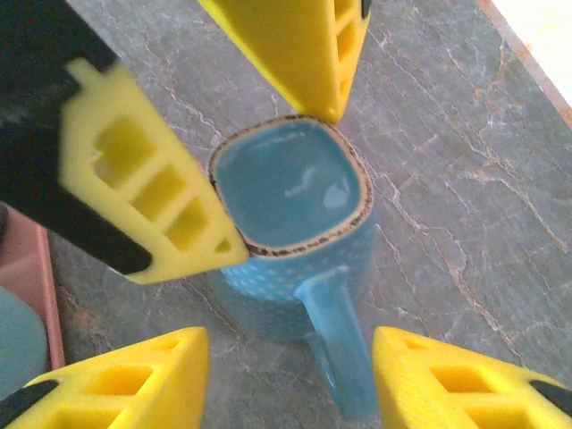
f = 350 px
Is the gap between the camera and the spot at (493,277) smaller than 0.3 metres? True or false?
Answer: true
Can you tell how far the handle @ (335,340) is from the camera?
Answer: 0.116 metres
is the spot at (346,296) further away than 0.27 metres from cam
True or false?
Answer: false
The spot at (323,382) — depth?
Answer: 0.181 metres
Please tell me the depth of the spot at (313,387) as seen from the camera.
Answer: 0.180 metres
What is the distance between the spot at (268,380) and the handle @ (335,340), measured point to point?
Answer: 0.083 metres
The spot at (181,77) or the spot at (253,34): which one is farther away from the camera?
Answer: the spot at (181,77)
